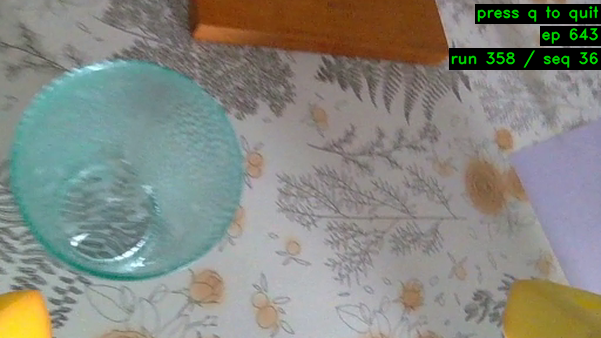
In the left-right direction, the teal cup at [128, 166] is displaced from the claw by 7.4 cm to the left.
